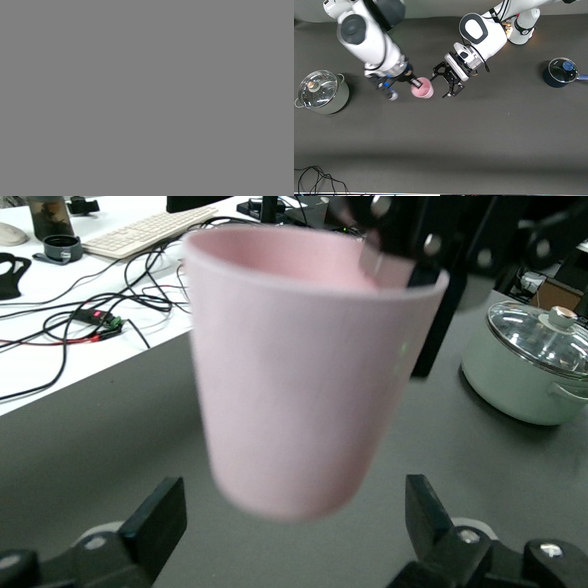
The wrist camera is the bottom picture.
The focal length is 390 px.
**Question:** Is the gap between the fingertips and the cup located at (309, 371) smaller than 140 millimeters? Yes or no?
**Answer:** yes

